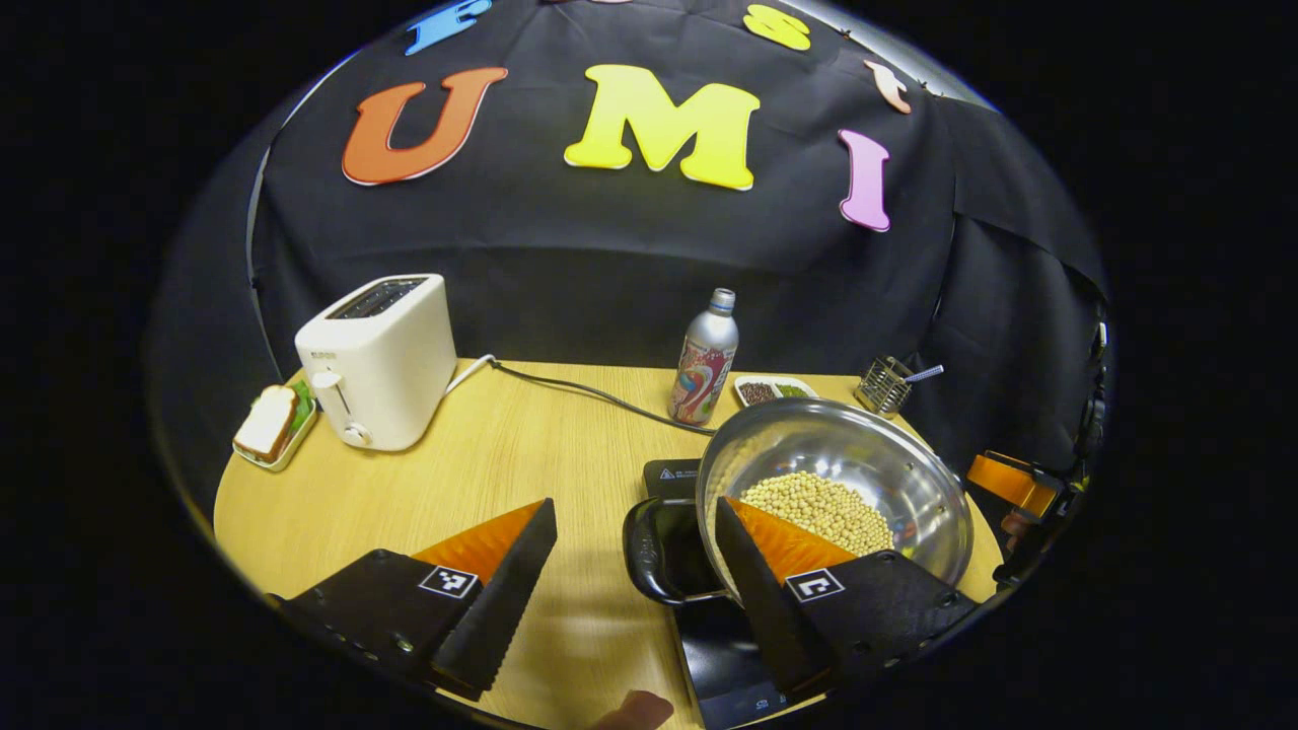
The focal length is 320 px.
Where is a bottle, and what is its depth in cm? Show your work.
Location: (710, 346)
Edges: (681, 350), (731, 362)
Apparent size = sqrt((731 - 681)^2 + (362 - 350)^2) = 51 px
Real size: about 5.2 cm
Depth = focal length * real size / apparent size = 320 * 5.2 / 51 = 32.6 cm
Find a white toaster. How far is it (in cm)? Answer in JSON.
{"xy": [376, 346], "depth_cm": 17.9}
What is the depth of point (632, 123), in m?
0.339
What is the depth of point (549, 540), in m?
0.123
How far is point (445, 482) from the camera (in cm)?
22.4
